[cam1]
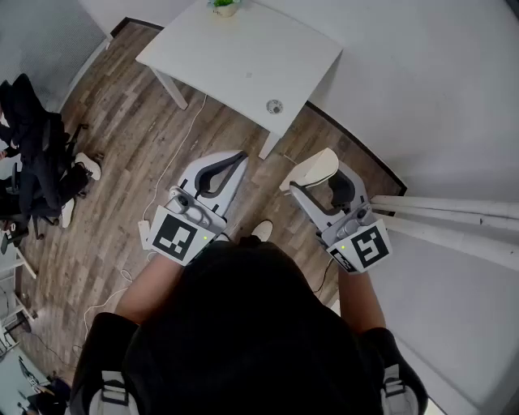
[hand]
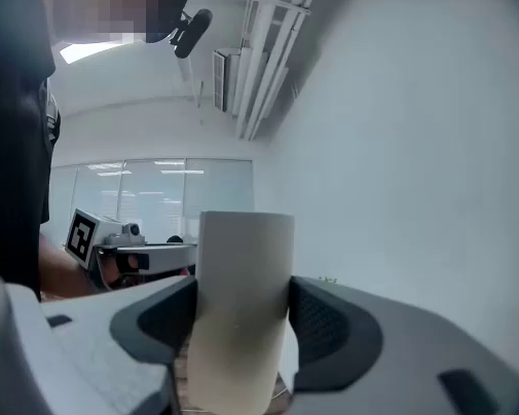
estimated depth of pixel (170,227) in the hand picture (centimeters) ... 216
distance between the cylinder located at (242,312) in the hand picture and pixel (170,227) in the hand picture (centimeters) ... 249
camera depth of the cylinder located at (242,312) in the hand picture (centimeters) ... 8
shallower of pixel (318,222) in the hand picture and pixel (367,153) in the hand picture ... pixel (367,153) in the hand picture
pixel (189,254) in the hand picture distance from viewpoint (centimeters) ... 19
